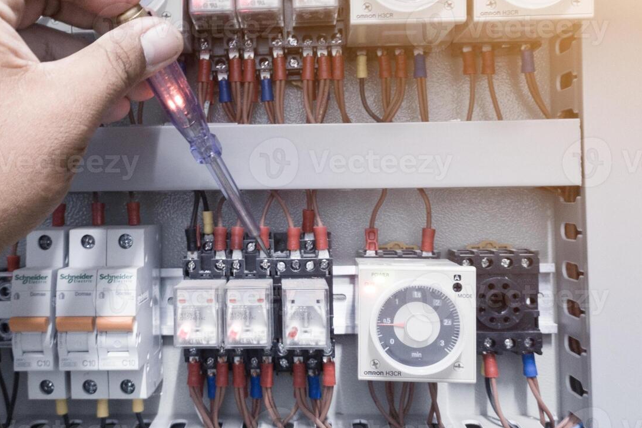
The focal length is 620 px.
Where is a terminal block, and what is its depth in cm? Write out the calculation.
Pixel: (505, 299)
Edge pixels: (492, 249), (518, 352)
Span in the image = √((518 − 492)² + (352 − 249)²) = 106 px
True span ≈ 4.6 cm
Depth = focal length × true span ÷ span in the image = 620 × 4.6 ÷ 106 = 26.9 cm
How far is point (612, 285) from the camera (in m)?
0.253
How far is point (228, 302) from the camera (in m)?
0.257
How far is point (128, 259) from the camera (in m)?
0.276
